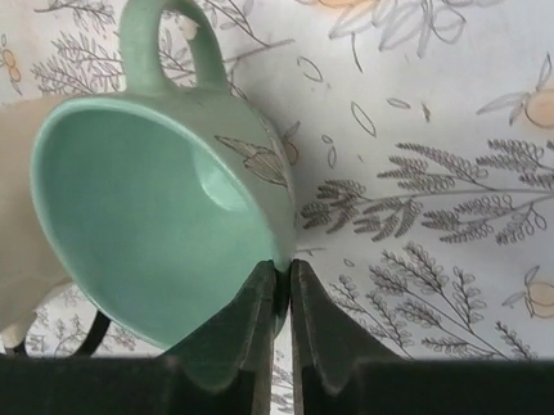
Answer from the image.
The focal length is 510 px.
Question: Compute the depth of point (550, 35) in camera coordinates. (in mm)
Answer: 128

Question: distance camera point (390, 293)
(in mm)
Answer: 192

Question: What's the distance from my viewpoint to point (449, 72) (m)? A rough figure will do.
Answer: 0.15

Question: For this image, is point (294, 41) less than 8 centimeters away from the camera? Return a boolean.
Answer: false

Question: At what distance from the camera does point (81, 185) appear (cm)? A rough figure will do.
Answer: 17

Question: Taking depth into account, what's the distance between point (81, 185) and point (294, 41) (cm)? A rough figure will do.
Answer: 9

